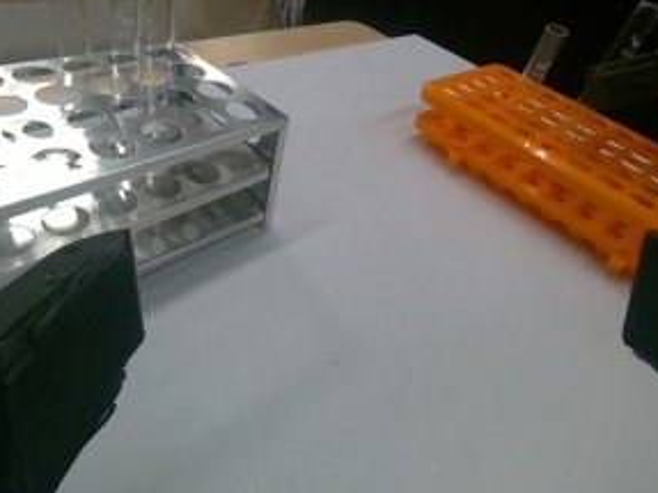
What's the depth to pixel [590, 267]?
(A) 18.8 cm (B) 33.8 cm
Answer: B
So how far away from us is pixel [367, 443] in this picture?
(A) 21.3 cm (B) 10.4 cm
Answer: A
How far away does pixel [312, 315] sit from the point where this was shot?
(A) 25.9 cm (B) 13.5 cm
Answer: A
What's the 3D distance pixel [544, 370] to pixel [202, 296]?
(A) 7.8 cm (B) 27.9 cm (C) 11.9 cm (D) 18.3 cm
Answer: D
how far is it pixel [312, 315] to pixel [590, 267]
(A) 20.3 cm (B) 44.3 cm (C) 96.3 cm
Answer: A
How big is the depth gap between pixel [539, 26] and pixel [202, 296]?
(A) 85.3 cm (B) 169.9 cm (C) 338.1 cm (D) 42.9 cm
Answer: A
